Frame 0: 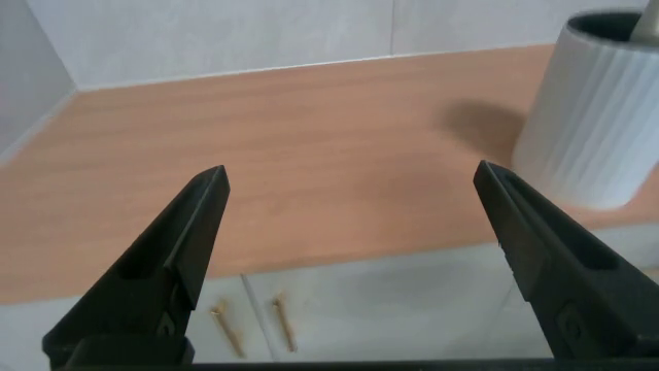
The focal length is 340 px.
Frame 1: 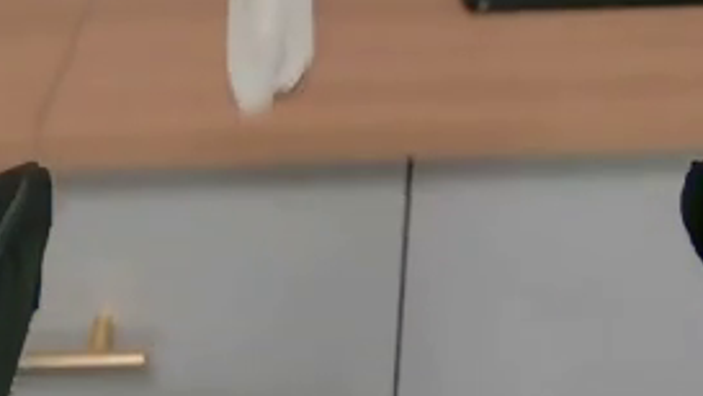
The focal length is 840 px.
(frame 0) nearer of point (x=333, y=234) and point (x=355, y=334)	Point (x=333, y=234)
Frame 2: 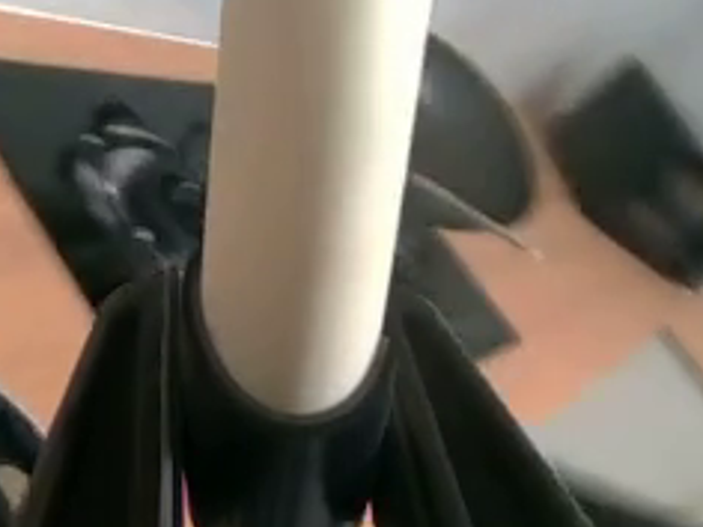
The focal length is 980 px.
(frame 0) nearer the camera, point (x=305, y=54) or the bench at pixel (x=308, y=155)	The bench at pixel (x=308, y=155)
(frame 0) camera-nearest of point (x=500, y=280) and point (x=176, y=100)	Point (x=500, y=280)
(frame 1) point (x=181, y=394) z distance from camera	47.9cm
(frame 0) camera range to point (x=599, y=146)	37.7cm
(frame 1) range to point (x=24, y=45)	39.2cm
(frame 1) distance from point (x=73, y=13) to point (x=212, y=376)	21.0cm
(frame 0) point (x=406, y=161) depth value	52.0cm
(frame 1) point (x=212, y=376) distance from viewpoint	46.8cm
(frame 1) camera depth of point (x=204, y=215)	38.2cm
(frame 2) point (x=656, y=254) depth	174.9cm
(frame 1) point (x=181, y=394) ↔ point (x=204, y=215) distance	14.7cm
